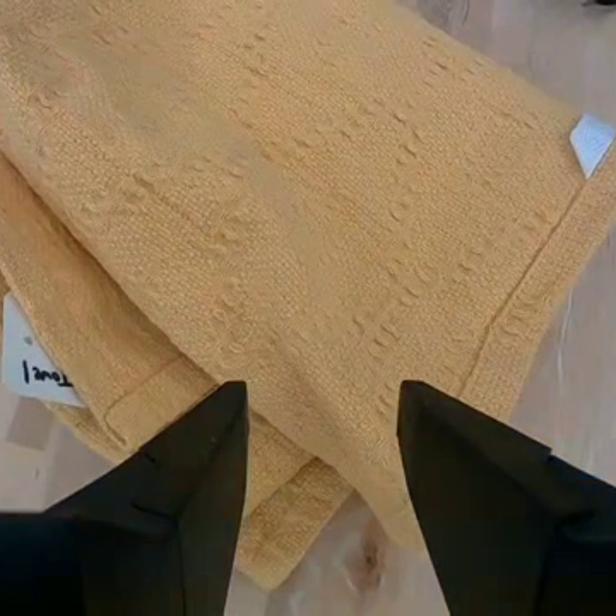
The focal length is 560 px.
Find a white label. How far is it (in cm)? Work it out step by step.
Location: (38, 363)
Opposite edges: (3, 378), (41, 352)
Apparent size = √((41 - 3)² + (378 - 352)²) = 46 px
True size ≈ 1.3 cm
Distance from the camera = focal length · true size / apparent size = 560 · 1.3 / 46 = 15.8 cm
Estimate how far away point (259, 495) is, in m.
0.174
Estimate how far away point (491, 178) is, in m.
0.190
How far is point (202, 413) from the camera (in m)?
0.087
